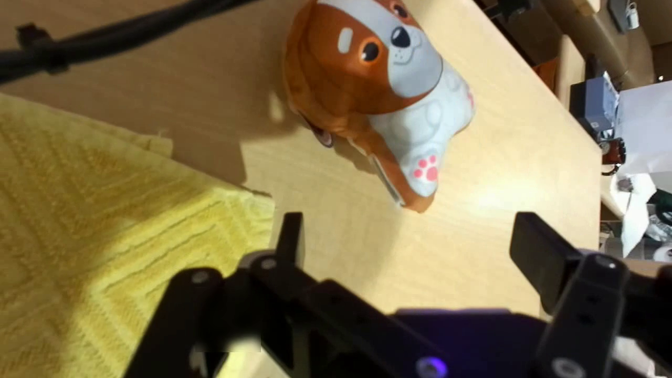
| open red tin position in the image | No open red tin visible |
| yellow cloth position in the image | [132, 220] |
